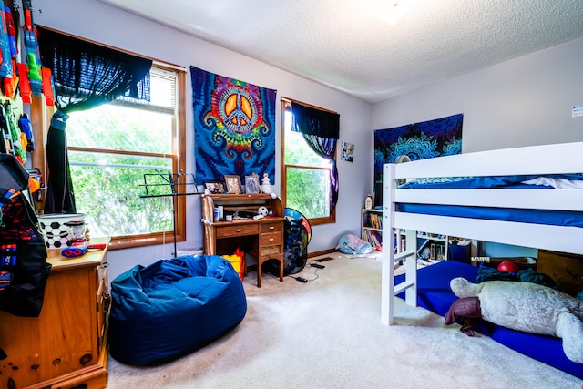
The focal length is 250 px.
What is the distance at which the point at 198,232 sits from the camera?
2629 mm

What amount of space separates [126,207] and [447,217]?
103 inches

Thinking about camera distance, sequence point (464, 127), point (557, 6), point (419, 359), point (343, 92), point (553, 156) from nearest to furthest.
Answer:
point (553, 156), point (419, 359), point (557, 6), point (464, 127), point (343, 92)

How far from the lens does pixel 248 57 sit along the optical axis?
292 centimetres

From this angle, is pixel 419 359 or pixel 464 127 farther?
pixel 464 127

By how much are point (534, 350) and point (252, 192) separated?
254 cm

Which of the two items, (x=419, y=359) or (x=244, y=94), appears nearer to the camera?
(x=419, y=359)

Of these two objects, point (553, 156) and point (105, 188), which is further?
point (105, 188)

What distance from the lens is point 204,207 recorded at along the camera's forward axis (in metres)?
2.56

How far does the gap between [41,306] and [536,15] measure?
155 inches

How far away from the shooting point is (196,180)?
8.49 ft

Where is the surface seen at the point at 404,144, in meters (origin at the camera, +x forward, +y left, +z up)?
(3.90, -1.79, 0.79)

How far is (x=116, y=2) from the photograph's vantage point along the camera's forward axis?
6.75 feet

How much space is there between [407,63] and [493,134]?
4.59 feet

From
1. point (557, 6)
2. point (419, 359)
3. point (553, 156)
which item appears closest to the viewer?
point (553, 156)

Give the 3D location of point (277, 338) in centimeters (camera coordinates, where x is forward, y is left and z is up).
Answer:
(166, 9, -97)

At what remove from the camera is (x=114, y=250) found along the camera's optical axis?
2184 mm

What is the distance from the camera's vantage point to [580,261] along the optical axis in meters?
2.13

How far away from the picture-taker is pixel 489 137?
3.12 m

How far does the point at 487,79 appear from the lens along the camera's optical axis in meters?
3.10

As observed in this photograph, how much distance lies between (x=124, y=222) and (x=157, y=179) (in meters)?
0.49

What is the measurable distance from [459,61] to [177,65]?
319cm

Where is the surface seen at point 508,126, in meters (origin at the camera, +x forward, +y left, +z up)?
(2.98, -2.62, 0.82)
